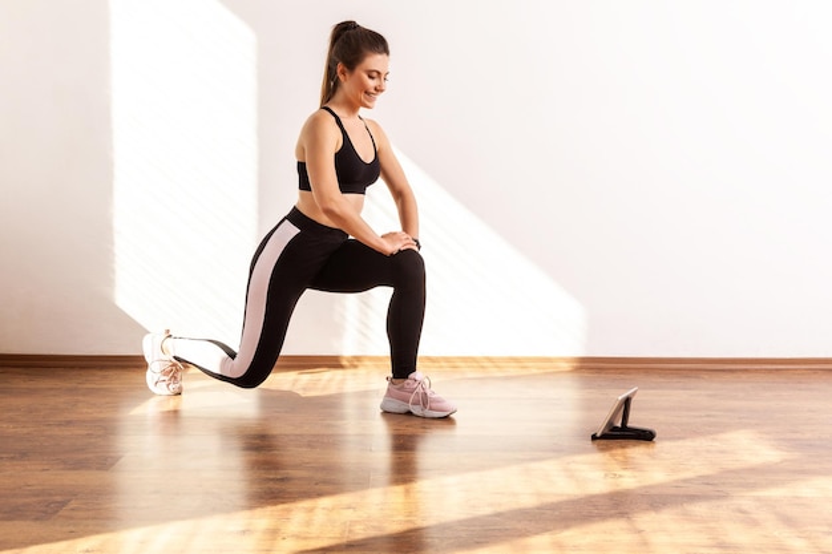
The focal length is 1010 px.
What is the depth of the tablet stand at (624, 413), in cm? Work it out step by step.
Edge pixels: (590, 436), (655, 435)
Actual size: about 17.7 cm
Size in the image = sqrt((655 - 590)^2 + (436 - 435)^2) = 65 px
Depth = focal length * actual size / size in the image = 1010 * 17.7 / 65 = 275.0 cm
